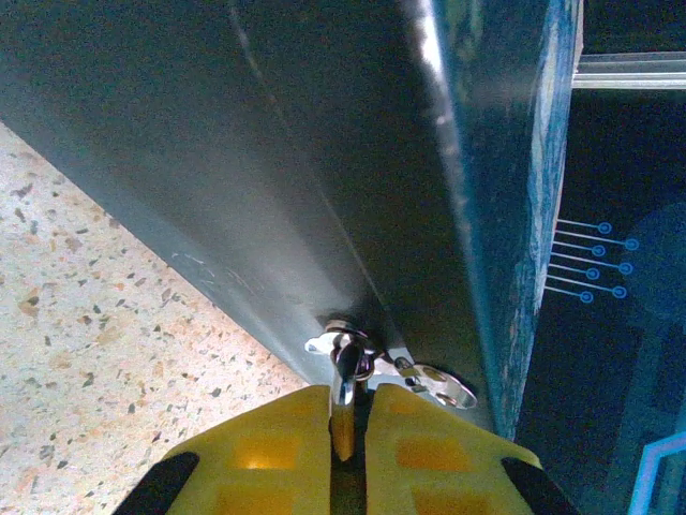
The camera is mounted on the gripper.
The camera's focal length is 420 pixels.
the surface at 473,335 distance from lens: 2.8 inches.
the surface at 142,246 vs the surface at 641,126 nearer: The surface at 142,246.
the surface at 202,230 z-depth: 3.2 inches.
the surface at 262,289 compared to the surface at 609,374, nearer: The surface at 262,289.
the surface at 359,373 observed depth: 3.3 inches.
